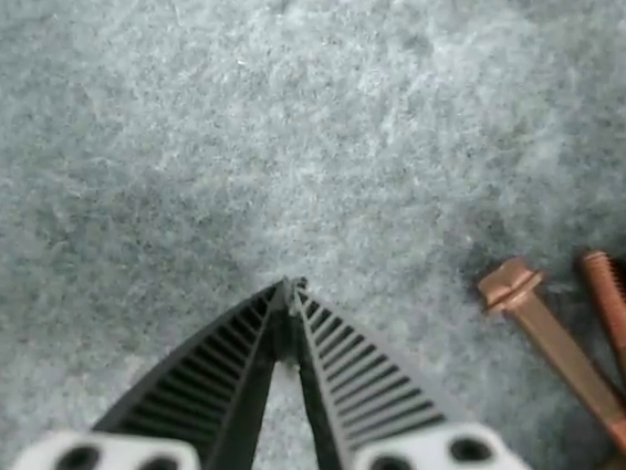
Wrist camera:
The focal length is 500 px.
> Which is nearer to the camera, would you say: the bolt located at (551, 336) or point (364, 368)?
Point (364, 368)
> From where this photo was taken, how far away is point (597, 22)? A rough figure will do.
Around 7in
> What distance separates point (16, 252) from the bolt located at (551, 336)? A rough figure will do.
Around 7in
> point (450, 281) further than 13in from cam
No
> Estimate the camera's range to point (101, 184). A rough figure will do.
Around 7in
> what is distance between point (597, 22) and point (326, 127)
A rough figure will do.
Around 4in
